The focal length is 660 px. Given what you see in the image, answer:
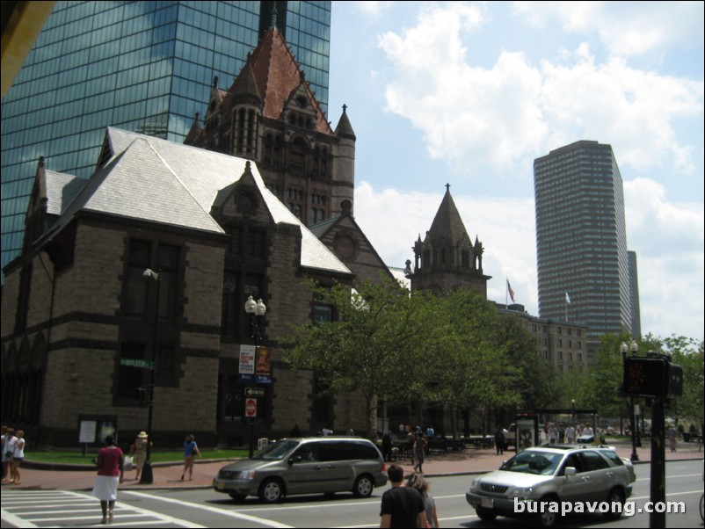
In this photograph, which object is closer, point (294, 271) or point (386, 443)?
point (386, 443)

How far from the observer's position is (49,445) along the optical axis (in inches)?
1278

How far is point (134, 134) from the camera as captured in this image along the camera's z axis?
153 ft

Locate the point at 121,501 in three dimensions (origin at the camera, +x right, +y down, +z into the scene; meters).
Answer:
(-6.34, 6.51, 18.20)

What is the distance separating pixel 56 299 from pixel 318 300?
15500 mm

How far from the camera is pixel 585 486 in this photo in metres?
15.7

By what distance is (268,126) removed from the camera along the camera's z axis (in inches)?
3123

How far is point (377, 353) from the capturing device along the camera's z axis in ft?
113

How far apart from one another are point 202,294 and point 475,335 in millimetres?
21143

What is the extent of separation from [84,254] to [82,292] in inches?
75.7

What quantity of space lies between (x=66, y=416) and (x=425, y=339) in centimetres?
1846

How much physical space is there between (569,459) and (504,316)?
5782 cm

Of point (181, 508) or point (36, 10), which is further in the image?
point (181, 508)

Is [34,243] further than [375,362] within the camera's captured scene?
Yes

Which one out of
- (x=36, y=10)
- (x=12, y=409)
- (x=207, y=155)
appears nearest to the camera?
(x=36, y=10)

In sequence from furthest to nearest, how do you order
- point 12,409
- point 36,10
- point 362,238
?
1. point 362,238
2. point 12,409
3. point 36,10

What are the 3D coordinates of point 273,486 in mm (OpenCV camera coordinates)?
(-2166, 6112, 18234)

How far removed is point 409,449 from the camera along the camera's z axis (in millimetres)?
34406

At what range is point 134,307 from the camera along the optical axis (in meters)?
35.2

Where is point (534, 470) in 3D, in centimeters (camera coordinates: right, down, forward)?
(433, 492, 1580)

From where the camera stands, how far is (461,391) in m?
45.0

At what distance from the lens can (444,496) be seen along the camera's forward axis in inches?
781

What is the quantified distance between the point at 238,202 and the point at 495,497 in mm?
29498
